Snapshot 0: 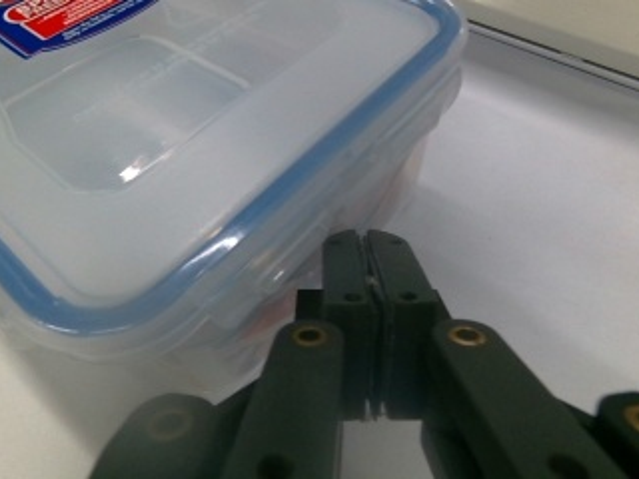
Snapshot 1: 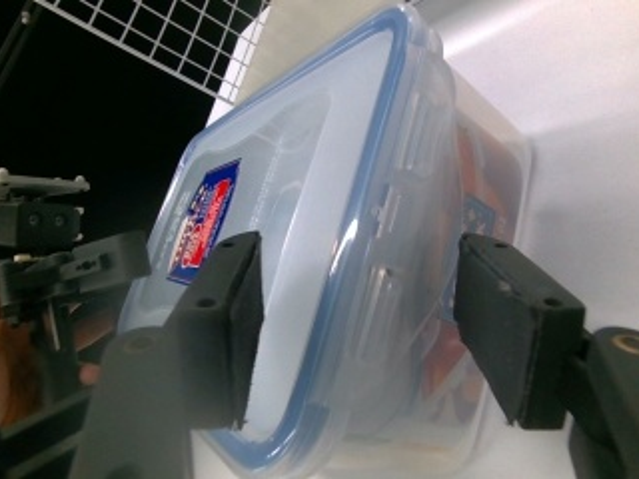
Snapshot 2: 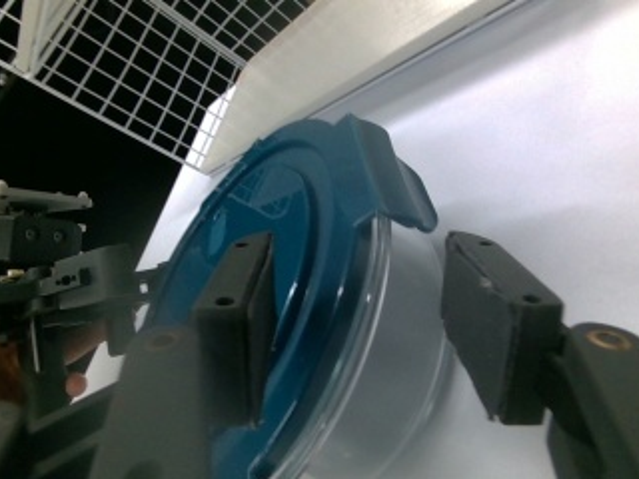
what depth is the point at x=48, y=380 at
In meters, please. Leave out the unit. 0.256
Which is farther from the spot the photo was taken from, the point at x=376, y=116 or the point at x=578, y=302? point at x=376, y=116
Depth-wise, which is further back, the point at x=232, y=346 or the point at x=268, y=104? point at x=268, y=104
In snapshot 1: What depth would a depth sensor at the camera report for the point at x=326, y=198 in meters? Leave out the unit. 0.108
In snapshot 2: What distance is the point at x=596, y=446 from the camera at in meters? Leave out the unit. 0.052
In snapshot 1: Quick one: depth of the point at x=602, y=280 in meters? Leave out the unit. 0.111
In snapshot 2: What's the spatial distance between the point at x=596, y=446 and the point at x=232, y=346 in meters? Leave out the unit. 0.052
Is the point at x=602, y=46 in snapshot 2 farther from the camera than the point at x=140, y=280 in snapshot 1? No.
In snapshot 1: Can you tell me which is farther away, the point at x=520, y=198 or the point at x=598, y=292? point at x=520, y=198
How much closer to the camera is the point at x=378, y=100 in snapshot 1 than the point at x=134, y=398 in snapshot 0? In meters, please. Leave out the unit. 0.022
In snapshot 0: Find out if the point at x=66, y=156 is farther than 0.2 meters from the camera No.
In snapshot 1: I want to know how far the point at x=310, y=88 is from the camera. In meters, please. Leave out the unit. 0.138
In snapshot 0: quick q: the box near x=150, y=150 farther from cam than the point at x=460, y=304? No.
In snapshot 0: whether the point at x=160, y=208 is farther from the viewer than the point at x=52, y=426 No.
